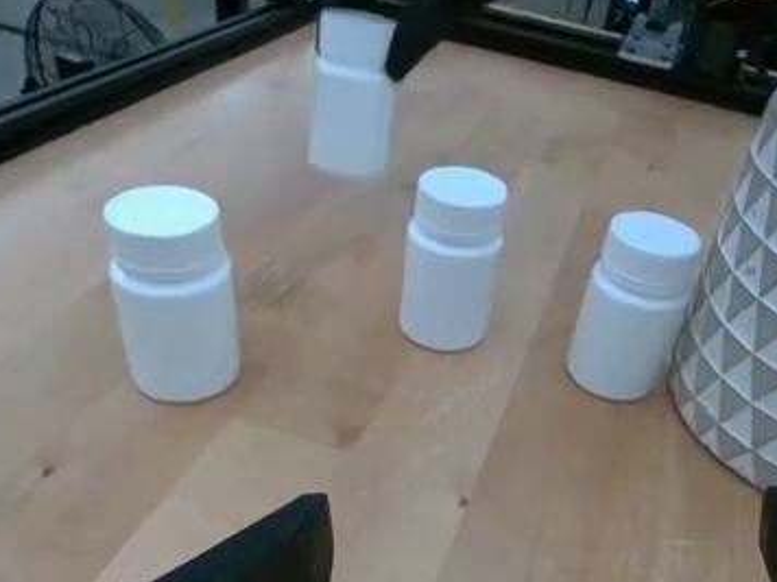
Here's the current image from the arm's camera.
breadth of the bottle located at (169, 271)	3.8 centimetres
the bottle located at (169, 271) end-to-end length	7.7 centimetres
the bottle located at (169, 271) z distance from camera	22.8 centimetres
